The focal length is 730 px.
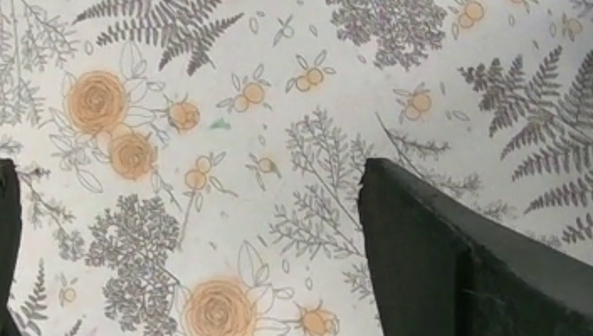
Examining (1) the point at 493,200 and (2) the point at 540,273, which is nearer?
(2) the point at 540,273

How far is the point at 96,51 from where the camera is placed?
442 mm

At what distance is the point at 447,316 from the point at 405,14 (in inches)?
13.34

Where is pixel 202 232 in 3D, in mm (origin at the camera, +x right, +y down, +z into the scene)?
(-55, 37, 424)

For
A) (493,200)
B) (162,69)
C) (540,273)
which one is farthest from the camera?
(162,69)

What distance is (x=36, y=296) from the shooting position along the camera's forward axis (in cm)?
43.1

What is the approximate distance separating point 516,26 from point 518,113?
0.049m

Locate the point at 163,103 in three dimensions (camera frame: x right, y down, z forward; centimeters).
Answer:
(-8.1, -3.9, 43.4)

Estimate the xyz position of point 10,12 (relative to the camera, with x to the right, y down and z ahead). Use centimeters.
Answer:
(-18.8, -10.1, 45.1)

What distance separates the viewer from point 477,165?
16.18 inches

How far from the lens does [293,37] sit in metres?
0.429

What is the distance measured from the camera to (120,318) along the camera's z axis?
424 mm

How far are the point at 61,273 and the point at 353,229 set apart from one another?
0.573ft

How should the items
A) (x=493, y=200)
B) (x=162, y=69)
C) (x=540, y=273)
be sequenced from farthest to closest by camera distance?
(x=162, y=69)
(x=493, y=200)
(x=540, y=273)

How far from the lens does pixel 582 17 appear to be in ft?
1.354

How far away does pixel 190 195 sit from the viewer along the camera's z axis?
0.426m

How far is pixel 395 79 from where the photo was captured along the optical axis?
0.420 meters

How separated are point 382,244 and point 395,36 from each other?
0.985ft

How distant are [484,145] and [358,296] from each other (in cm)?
10.6

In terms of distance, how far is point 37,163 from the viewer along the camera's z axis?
439 millimetres

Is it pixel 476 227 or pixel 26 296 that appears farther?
pixel 26 296
